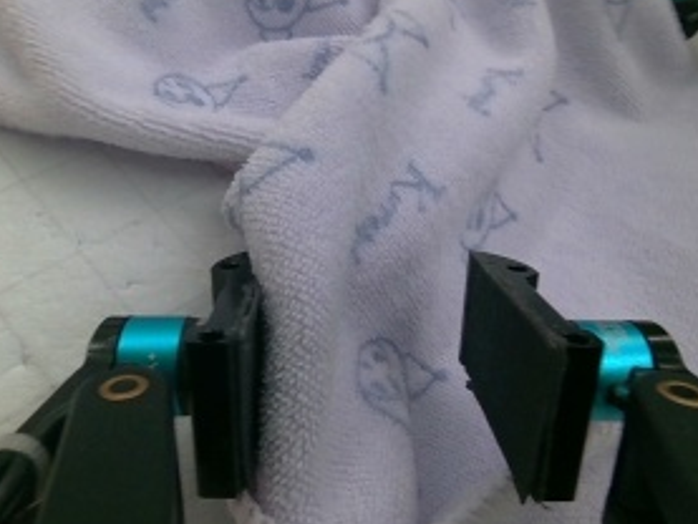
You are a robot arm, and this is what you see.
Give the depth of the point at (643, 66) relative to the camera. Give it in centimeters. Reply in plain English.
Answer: The depth of the point at (643, 66) is 20.6 centimeters.
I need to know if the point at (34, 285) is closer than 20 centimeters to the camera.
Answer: yep
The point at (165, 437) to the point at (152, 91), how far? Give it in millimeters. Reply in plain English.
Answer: The straight-line distance between the point at (165, 437) and the point at (152, 91) is 89 millimeters.
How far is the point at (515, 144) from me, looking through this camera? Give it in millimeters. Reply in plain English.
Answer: The estimated depth of the point at (515, 144) from the camera is 158 millimeters.
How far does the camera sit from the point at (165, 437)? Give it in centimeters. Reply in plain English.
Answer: The range from the camera to the point at (165, 437) is 5.5 centimeters.
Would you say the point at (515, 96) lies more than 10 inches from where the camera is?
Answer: nope
